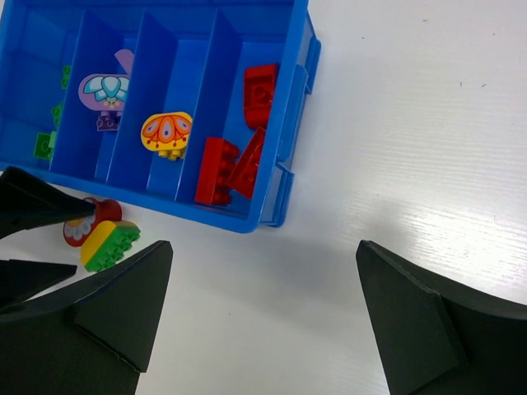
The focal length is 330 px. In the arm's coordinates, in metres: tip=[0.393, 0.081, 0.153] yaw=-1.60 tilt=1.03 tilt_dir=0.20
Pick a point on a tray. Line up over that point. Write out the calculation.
Tray: at (284, 176)
Going straight down, the gripper lands at: (325, 246)
Error right in the picture ≈ -0.031 m
Error up in the picture ≈ 0.063 m
Picture right, in the arm's axes = (cos(yaw), sin(yaw)) = (cos(-1.60), sin(-1.60)) = (-0.029, -1.000)
Picture up, in the arm's axes = (-sin(yaw), cos(yaw)) = (1.000, -0.029)
Move = error right · picture right + error up · picture up = -0.031 · (-0.029, -1.000) + 0.063 · (1.000, -0.029) = (0.064, 0.029) m
Goal = tip + move = (0.393, 0.081) + (0.064, 0.029) = (0.457, 0.110) m
Length of the move = √(0.064² + 0.029²) = 0.070 m
Lined up already (within 0.02 m)? 0.070 ≥ 0.02, so no
